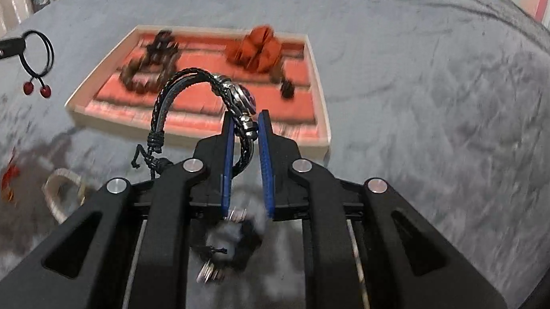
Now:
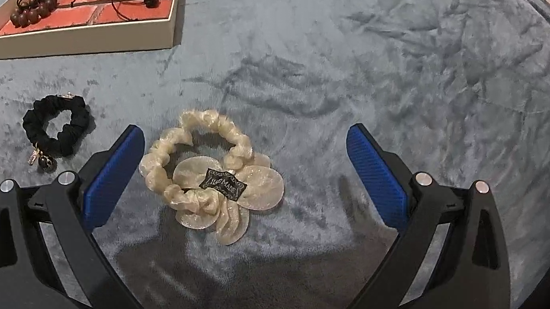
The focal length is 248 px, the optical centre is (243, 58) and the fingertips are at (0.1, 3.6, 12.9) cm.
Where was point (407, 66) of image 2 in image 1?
[492, 180]
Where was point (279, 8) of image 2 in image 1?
[406, 115]
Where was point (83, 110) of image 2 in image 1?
[255, 231]
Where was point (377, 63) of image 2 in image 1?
[473, 178]
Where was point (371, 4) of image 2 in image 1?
[475, 114]
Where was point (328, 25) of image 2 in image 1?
[443, 138]
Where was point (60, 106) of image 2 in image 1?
[222, 220]
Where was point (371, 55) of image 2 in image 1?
[470, 171]
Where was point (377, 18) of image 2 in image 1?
[478, 131]
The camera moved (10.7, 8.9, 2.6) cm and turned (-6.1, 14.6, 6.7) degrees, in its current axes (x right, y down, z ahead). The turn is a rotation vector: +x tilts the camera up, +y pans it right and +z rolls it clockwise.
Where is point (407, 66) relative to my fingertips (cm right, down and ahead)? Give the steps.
Same point in image 1: (492, 180)
Lens distortion: too large to triangulate
Depth by eye ≈ 21.8 cm
Right of the camera ≈ 17.2 cm
Down from the camera ≈ 0.9 cm
Offset = (right, down, depth) - fingertips = (17.2, 0.9, 21.8) - (0.1, 3.6, 12.9) = (17.1, -2.7, 8.9) cm
Would closing now pinch that exact spot? no
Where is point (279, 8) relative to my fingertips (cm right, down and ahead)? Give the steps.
Same point in image 1: (406, 115)
Lens distortion: too large to triangulate
Depth by eye ≈ 31.4 cm
Right of the camera ≈ 4.7 cm
Down from the camera ≈ -6.5 cm
Offset = (right, down, depth) - fingertips = (4.7, -6.5, 31.4) - (0.1, 3.6, 12.9) = (4.6, -10.1, 18.5) cm
Would closing now pinch that exact spot? no
